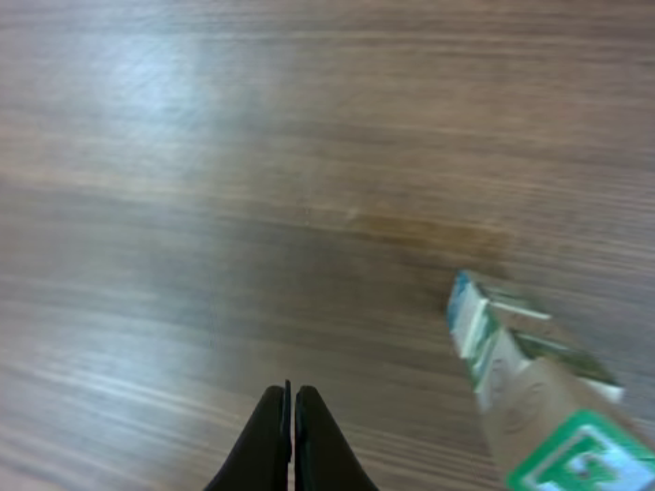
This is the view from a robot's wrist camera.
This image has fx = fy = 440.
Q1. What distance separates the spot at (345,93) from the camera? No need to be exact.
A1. 253 mm from the camera.

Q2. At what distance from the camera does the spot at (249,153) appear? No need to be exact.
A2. The camera is 267 mm from the spot at (249,153).

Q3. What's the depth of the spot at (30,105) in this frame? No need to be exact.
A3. About 282 mm.

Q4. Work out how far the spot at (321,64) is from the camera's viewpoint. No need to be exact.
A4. Roughly 252 mm from the viewpoint.

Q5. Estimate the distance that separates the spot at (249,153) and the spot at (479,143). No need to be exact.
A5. It comes to 132 mm.

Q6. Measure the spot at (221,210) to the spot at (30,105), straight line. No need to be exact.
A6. My estimate is 152 mm.

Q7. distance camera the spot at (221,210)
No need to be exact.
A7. About 276 mm from the camera.

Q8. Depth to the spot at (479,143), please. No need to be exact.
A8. 248 mm.

